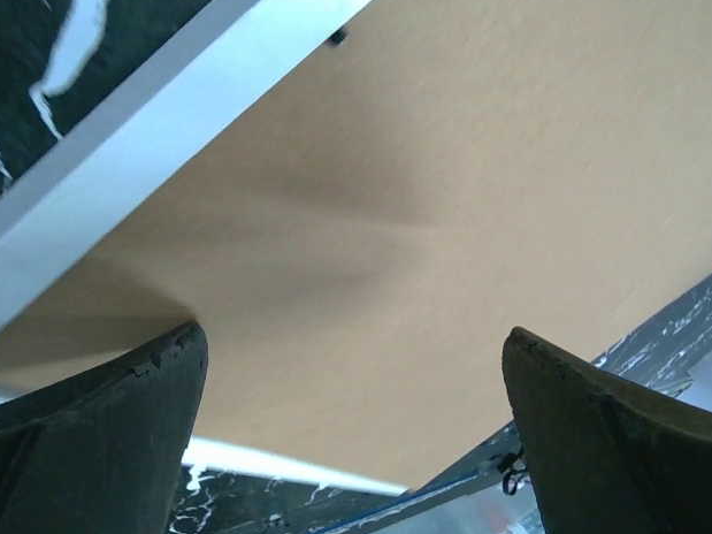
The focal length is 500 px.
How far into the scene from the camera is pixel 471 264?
0.668ft

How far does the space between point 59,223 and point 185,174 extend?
0.101 ft

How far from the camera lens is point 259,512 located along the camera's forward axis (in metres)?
0.31

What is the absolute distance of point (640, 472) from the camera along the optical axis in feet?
0.25

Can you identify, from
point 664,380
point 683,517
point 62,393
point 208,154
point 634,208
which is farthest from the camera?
point 664,380

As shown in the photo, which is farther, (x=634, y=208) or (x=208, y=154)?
(x=634, y=208)

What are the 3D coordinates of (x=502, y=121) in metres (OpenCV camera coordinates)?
(0.046, -0.045, 0.155)

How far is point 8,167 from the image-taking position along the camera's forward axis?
107 mm

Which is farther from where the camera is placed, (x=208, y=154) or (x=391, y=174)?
(x=391, y=174)

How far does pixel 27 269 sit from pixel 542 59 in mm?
149

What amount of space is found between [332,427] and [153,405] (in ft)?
0.52

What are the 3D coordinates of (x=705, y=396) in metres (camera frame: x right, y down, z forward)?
(0.514, 0.190, 0.713)

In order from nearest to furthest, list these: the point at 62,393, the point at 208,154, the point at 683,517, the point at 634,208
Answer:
the point at 683,517 → the point at 62,393 → the point at 208,154 → the point at 634,208

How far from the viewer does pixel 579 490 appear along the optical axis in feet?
0.32

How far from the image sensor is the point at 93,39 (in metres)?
0.10

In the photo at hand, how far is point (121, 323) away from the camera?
0.474 feet

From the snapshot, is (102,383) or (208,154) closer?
(102,383)

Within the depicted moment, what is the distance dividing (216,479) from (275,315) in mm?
128

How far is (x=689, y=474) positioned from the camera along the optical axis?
64 mm

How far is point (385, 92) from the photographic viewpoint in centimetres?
12.9

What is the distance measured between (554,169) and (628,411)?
124 millimetres

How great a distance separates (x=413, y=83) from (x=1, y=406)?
4.50 inches

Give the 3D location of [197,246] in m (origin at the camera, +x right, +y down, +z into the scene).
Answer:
(-0.043, -0.005, 0.137)
